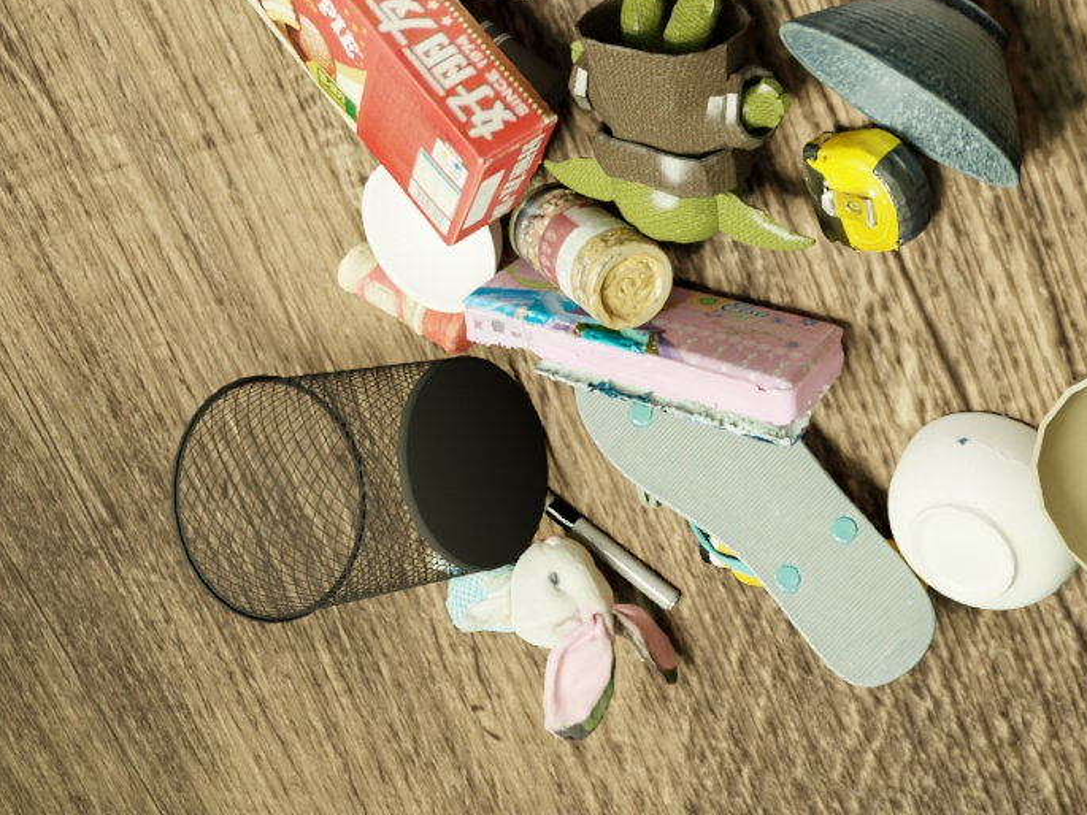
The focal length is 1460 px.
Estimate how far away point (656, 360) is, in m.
0.852
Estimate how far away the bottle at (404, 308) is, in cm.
101.6
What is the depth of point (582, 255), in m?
0.839
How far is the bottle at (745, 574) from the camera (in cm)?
90.9
